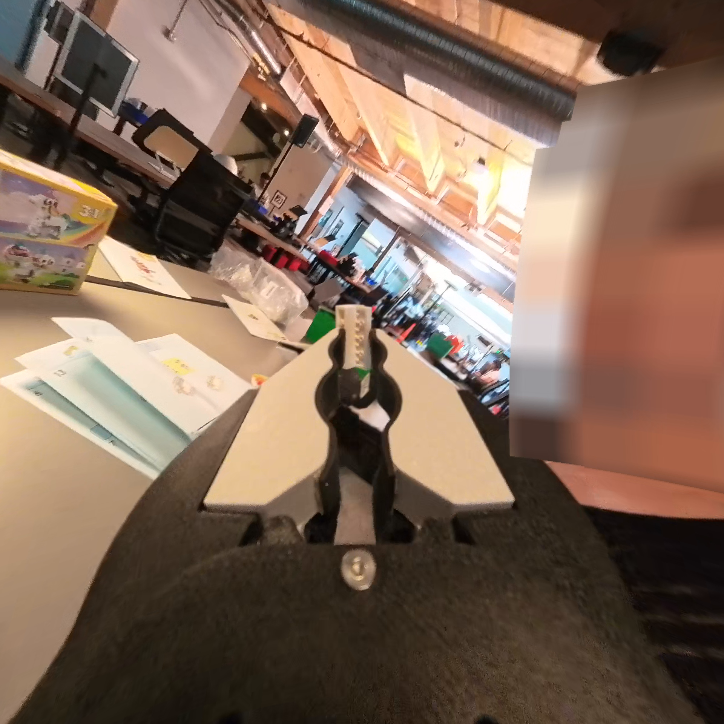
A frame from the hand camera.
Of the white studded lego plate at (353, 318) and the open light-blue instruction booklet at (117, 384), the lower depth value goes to the white studded lego plate.
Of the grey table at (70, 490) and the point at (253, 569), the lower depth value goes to the point at (253, 569).
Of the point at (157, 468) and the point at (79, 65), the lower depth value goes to the point at (157, 468).
